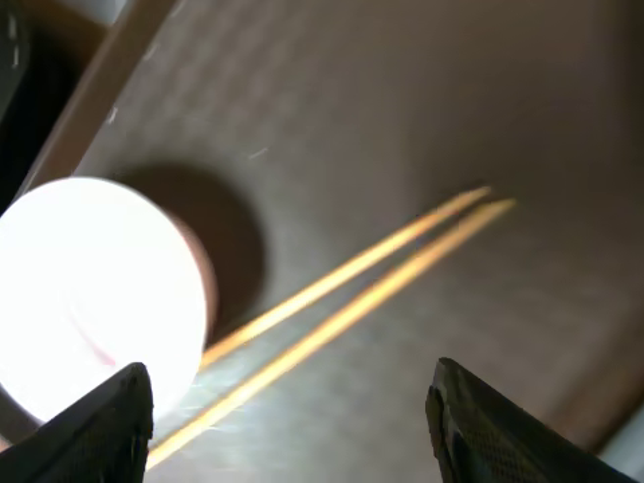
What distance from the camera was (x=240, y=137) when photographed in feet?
0.76

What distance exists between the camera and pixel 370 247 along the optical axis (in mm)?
227

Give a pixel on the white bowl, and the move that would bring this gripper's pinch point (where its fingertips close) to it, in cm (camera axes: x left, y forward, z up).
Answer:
(86, 295), offset (12.8, 14.7, 0.3)

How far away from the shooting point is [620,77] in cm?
21.1

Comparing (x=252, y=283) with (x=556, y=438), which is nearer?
(x=556, y=438)

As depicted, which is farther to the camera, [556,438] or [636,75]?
[636,75]

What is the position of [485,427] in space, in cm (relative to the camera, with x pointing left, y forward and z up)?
(-2.6, 7.3, -3.0)

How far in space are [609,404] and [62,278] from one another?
28.5 cm

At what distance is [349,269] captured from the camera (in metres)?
0.23

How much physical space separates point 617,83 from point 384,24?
0.364ft

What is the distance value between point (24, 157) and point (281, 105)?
0.482 ft

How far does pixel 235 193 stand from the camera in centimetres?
23.3

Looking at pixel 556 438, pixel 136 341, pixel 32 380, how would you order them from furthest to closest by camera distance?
pixel 136 341 > pixel 32 380 > pixel 556 438

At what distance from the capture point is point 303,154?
0.23 metres

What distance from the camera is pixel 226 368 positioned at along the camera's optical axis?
0.24 metres

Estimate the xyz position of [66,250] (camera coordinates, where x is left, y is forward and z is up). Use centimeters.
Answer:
(14.3, 23.2, -0.5)

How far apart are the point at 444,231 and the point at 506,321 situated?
53 millimetres

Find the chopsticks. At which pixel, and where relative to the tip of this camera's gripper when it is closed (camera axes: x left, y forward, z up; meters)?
[360, 263], offset (-0.028, 0.134, 0.023)

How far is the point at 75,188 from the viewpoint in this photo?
199mm

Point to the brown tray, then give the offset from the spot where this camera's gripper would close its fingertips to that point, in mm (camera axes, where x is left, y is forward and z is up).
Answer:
[421,121], offset (-58, 127, 94)
